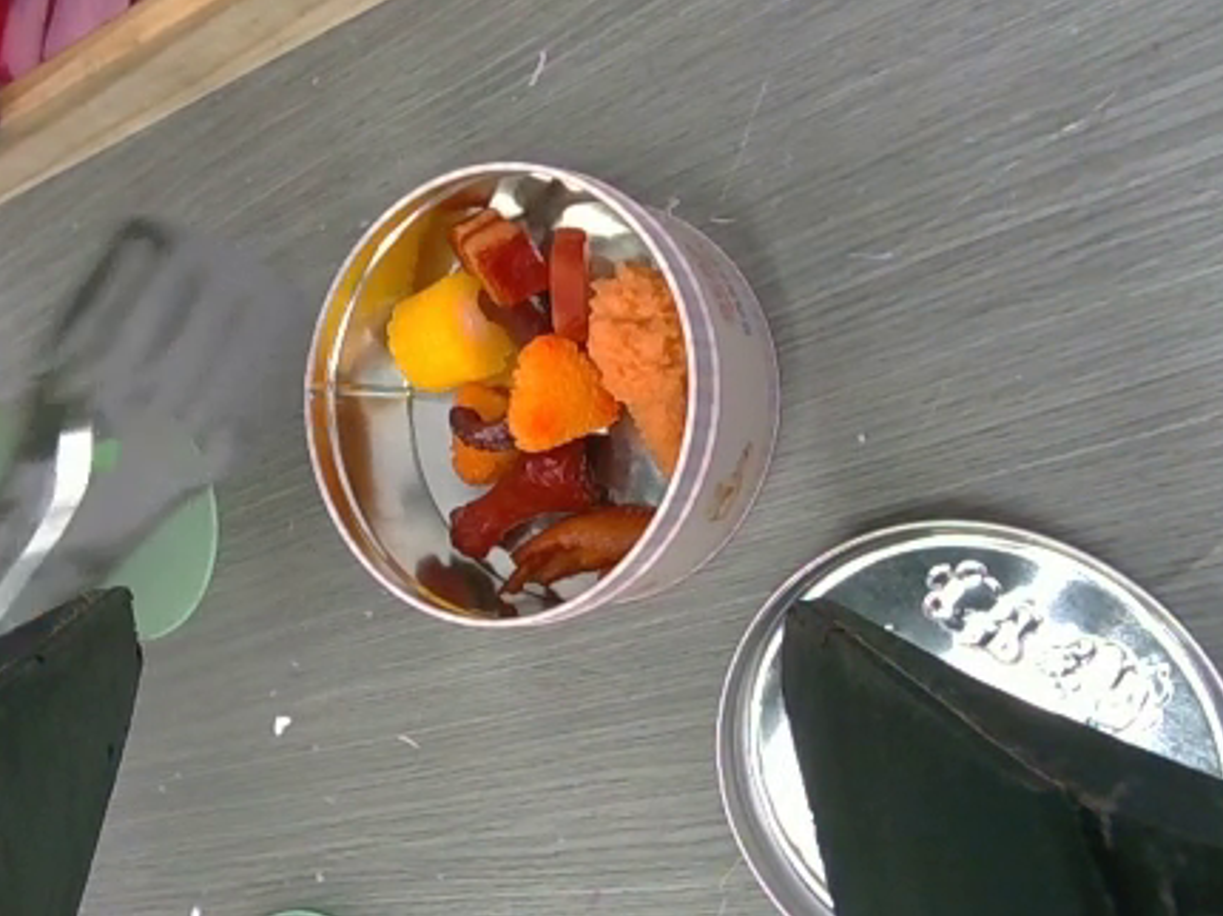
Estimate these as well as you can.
true width of the food at [564, 402]	2.8 centimeters
the food at [564, 402] depth value	33.6 centimeters
point-to-point distance the food at [564, 402]–the tin lid at [1013, 607]	13.8 centimeters
